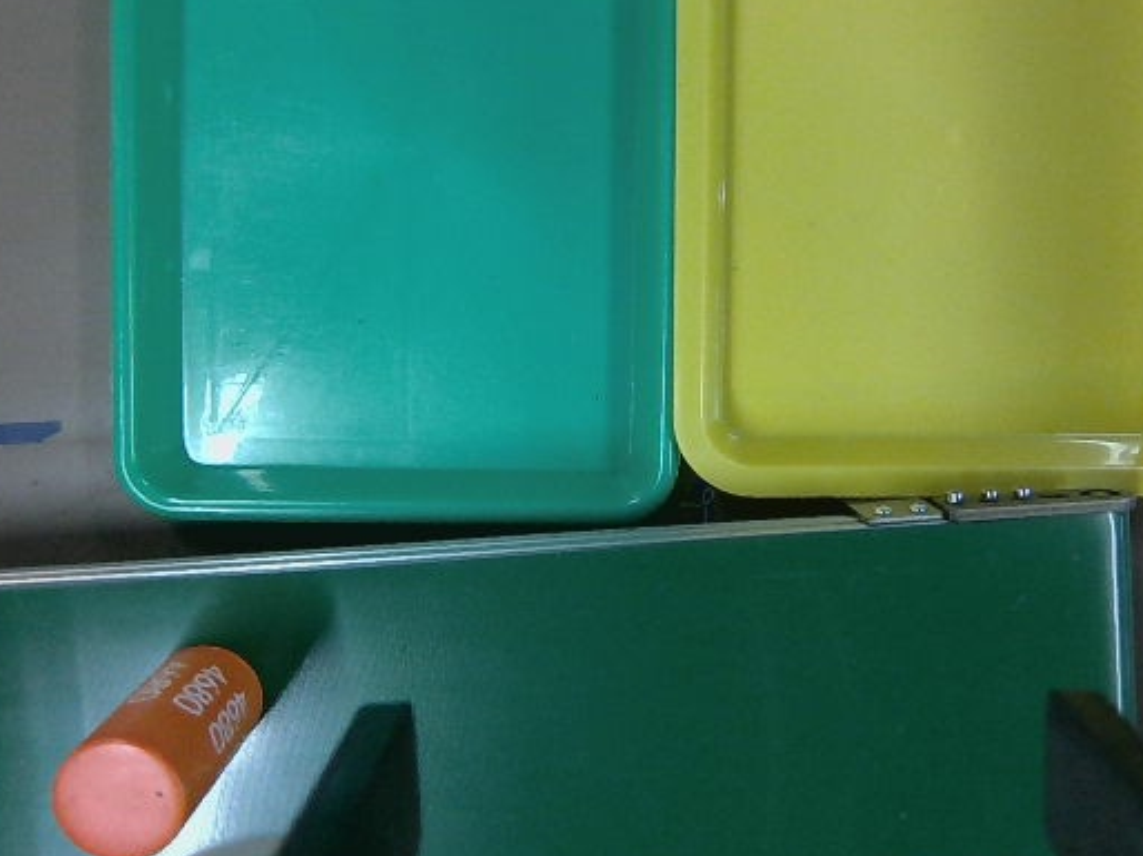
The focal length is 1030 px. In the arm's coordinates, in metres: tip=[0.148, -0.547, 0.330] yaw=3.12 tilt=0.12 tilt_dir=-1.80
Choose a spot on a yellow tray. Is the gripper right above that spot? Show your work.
Yellow tray: at (970, 34)
Going straight down, the gripper lands at: (661, 478)
Offset right in the image ≈ 0.150 m
Offset up in the image ≈ 0.203 m
Image right, in the arm's axes = (cos(yaw), sin(yaw)) = (cos(3.12), sin(3.12)) = (-1.000, 0.022)
Image up, in the arm's axes = (-sin(yaw), cos(yaw)) = (-0.022, -1.000)
Move = offset right · image right + offset up · image up = 0.150 · (-1.000, 0.022) + 0.203 · (-0.022, -1.000) = (-0.154, -0.200) m
Goal = tip + move = (0.148, -0.547) + (-0.154, -0.200) = (-0.006, -0.747) m
Length of the move = √((-0.154)² + (-0.200)²) = 0.252 m
Lined up (within 0.02 m)? 0.252 ≥ 0.02, so no
